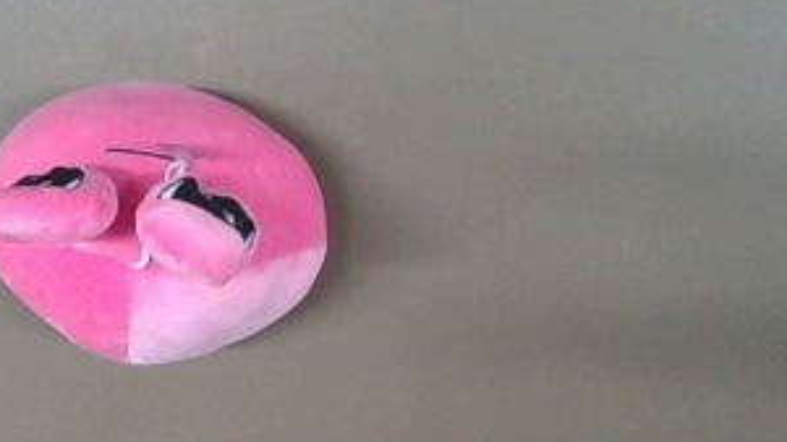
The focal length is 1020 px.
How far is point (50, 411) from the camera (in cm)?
64.7
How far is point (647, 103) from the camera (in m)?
0.567
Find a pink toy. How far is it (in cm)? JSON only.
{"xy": [147, 215], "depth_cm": 43.2}
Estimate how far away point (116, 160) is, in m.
0.478
